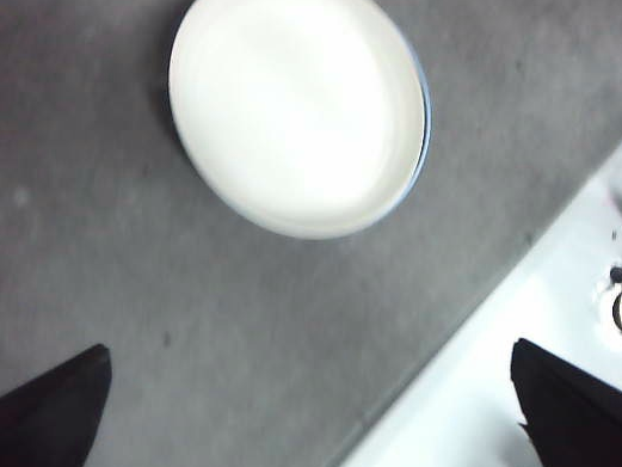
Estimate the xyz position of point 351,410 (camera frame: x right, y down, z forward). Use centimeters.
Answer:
(3.1, 13.6, 42.0)

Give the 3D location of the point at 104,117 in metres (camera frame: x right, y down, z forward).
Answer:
(-0.145, -0.082, 0.382)

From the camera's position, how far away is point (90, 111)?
0.380 metres

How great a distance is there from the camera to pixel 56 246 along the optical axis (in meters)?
0.364

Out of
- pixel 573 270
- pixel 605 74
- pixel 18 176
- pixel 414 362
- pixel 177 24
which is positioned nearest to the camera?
pixel 18 176

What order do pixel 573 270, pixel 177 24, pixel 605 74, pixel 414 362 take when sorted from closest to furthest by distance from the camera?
pixel 177 24
pixel 414 362
pixel 573 270
pixel 605 74

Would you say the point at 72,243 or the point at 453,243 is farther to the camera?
the point at 453,243

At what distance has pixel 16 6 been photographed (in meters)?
0.371

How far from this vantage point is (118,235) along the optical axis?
0.377 metres

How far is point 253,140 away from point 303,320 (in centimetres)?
14.2

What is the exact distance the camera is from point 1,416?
9.0 cm

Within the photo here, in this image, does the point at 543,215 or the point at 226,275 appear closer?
the point at 226,275

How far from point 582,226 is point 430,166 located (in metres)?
0.161

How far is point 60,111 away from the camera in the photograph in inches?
14.70

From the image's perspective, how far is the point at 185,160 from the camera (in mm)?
398

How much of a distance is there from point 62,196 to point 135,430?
6.52 inches

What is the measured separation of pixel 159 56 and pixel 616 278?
44.3 cm

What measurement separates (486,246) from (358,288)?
0.126 meters

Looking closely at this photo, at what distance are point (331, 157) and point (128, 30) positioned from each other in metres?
0.175

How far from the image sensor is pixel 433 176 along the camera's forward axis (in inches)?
18.27

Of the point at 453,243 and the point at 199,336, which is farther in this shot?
the point at 453,243

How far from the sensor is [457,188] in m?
0.470

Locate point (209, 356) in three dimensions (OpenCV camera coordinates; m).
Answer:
(-0.072, 0.088, 0.389)
